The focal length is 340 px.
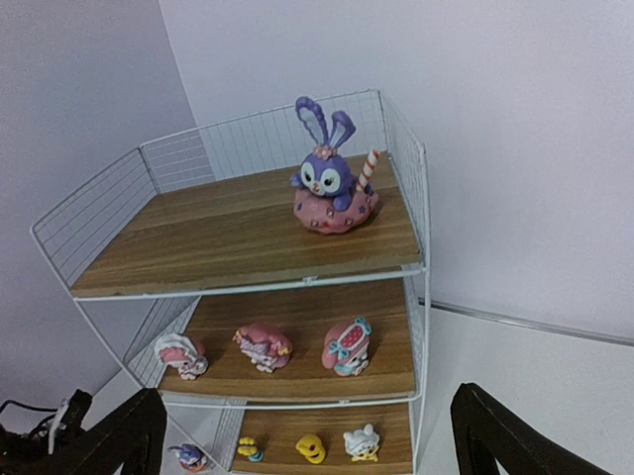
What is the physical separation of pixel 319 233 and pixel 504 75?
0.40 m

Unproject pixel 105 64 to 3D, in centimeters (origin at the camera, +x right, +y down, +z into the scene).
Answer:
(-45.2, -38.4, 59.2)

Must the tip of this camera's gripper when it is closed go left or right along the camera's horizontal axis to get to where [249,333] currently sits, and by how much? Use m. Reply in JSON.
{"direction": "left", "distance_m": 0.059}

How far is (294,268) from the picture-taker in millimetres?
211

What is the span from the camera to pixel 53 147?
54.0 centimetres

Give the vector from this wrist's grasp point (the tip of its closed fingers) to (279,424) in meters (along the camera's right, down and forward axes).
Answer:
(-0.051, 0.266, 0.430)

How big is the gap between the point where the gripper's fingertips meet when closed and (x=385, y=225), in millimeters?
159

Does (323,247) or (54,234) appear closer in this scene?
(323,247)

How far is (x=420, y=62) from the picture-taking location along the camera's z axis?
463 mm

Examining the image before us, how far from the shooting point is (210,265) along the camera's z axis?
23.6 centimetres

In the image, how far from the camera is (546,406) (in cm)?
42.3

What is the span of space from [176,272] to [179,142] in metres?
0.67

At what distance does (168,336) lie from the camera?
1.091ft

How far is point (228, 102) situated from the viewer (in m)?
0.73

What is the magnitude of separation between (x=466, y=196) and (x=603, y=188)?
9.63 inches

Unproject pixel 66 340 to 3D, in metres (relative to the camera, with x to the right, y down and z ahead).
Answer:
(-0.544, 0.230, 0.605)

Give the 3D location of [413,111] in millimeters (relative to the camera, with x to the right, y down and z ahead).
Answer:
(172, -210, 521)

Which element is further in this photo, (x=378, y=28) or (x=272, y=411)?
(x=272, y=411)

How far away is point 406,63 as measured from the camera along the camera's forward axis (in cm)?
47.6

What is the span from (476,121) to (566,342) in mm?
450

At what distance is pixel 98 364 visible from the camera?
0.68 meters

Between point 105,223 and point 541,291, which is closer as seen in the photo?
point 541,291

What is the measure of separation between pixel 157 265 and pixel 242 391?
0.17 metres

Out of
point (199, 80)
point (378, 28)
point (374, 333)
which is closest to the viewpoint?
point (374, 333)

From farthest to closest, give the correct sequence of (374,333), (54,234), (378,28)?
(54,234) > (378,28) > (374,333)

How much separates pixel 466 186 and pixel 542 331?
33.4cm

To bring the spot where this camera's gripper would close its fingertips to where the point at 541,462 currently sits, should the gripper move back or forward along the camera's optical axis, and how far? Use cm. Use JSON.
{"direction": "back", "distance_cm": 4.4}
